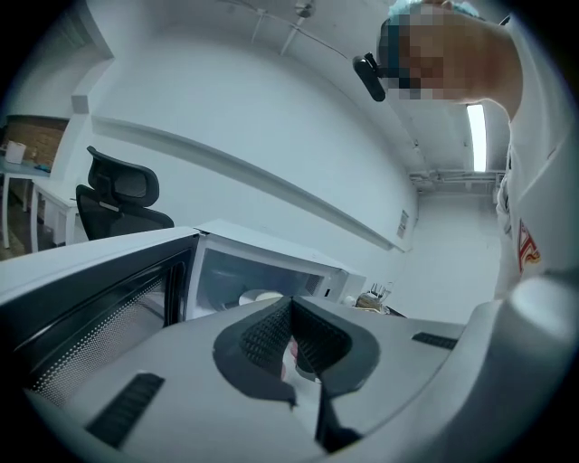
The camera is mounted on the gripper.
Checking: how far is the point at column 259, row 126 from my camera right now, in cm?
about 105.7 centimeters
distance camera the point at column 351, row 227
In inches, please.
about 73.7 inches
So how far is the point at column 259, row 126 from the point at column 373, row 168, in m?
about 1.637 meters
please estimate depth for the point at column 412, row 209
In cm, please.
about 243.0 centimeters
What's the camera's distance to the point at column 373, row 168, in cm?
about 171.5 centimeters
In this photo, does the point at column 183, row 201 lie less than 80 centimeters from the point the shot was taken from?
no
